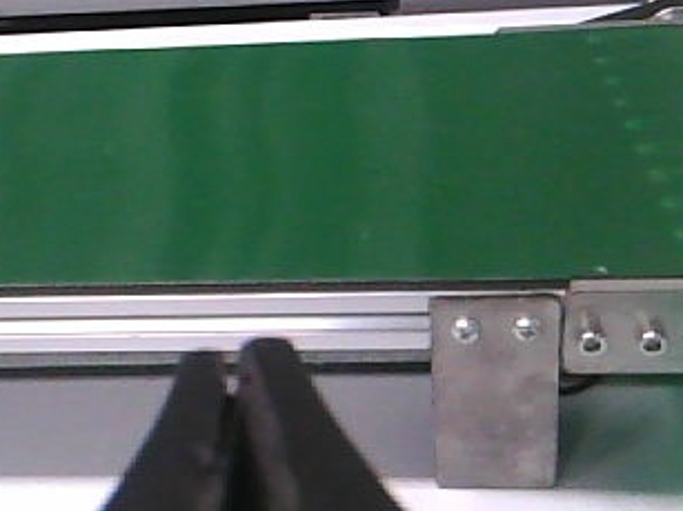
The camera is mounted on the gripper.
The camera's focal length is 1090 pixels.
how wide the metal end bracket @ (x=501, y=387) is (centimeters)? 3.3 cm
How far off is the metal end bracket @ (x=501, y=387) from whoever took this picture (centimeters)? 29.6 cm
